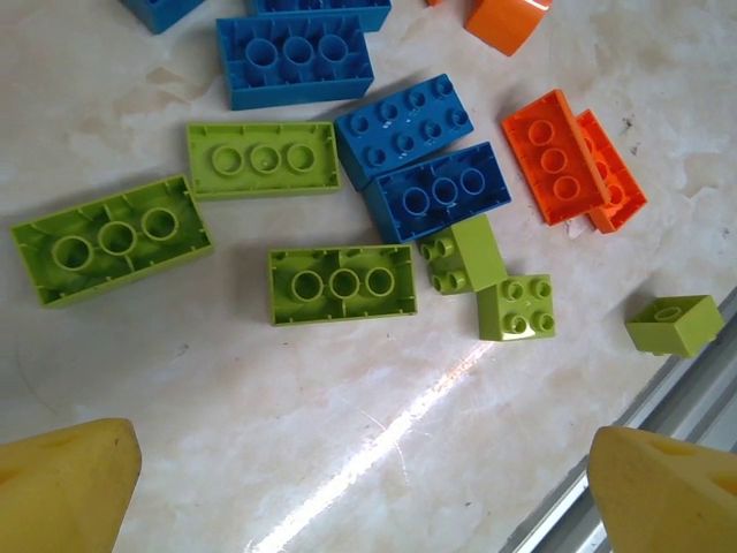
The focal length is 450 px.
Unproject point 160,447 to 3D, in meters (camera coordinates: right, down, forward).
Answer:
(-0.083, 0.069, 0.186)

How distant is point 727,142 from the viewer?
0.298 m

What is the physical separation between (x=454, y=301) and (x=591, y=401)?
0.329ft

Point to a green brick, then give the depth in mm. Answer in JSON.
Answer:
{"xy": [342, 283], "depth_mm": 198}

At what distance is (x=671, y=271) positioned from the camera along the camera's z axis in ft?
0.901

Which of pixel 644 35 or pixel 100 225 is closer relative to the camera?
pixel 100 225

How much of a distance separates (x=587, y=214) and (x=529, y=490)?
0.509 feet

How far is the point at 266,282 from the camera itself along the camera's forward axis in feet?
0.671

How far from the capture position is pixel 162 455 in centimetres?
18.6

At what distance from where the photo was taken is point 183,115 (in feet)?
0.657

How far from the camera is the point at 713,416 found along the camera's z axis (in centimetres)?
27.4

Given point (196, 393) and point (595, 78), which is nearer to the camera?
point (196, 393)

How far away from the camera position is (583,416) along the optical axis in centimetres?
24.7

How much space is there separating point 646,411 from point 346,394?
18.1 centimetres

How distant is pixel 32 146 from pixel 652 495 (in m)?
0.230

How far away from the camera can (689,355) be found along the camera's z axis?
235 millimetres

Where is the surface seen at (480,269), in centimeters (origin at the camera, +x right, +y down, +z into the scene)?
(5.3, -0.5, 20.1)

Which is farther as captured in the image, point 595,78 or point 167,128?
point 595,78
